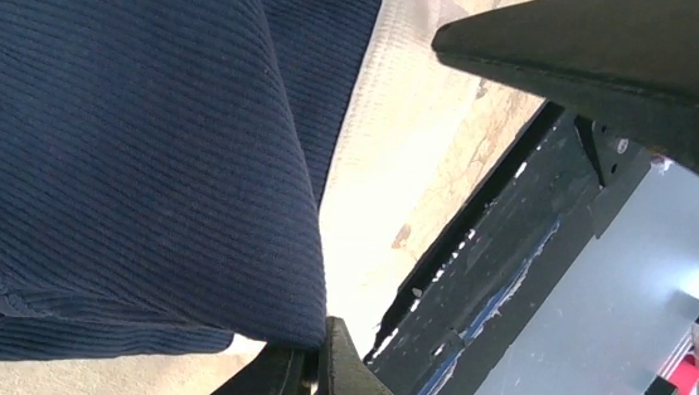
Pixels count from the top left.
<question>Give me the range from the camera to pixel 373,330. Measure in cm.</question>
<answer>Around 26.0 centimetres</answer>
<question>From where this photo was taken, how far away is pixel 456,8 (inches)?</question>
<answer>Around 6.3 inches</answer>
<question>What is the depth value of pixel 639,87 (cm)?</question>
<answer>Around 10.1 centimetres</answer>
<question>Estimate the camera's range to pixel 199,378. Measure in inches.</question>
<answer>Around 8.0 inches</answer>
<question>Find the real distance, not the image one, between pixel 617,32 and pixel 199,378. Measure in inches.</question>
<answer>Around 6.9 inches</answer>
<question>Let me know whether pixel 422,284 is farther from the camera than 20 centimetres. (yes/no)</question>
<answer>Yes</answer>
